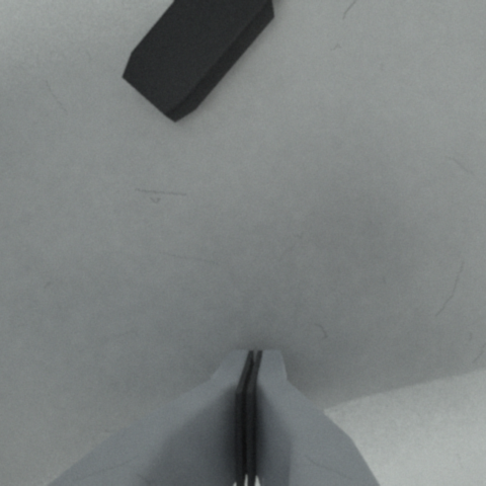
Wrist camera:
side shift to align with the plug ... 0.013 m left
the point at (70, 222) left-right offset from the gripper axis ... 0.050 m left
hand move to the point at (23, 132) ... 0.061 m left, then 0.069 m up, then 0.006 m forward
Vertical direction from the tool axis to the plug in wrist view ... Up
